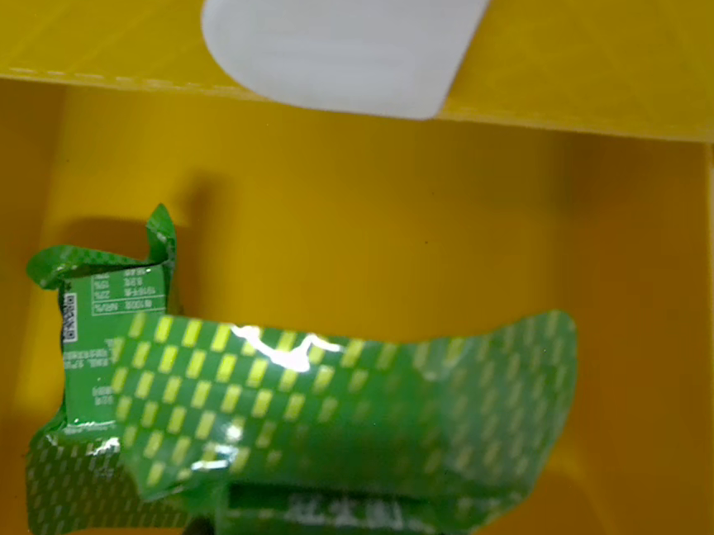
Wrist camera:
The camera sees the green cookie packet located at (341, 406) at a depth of 7.6 cm.
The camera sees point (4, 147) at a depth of 14.9 cm.
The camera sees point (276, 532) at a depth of 7.2 cm.
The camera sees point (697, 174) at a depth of 13.8 cm.
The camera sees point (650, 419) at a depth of 15.0 cm.
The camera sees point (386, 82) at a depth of 8.7 cm.
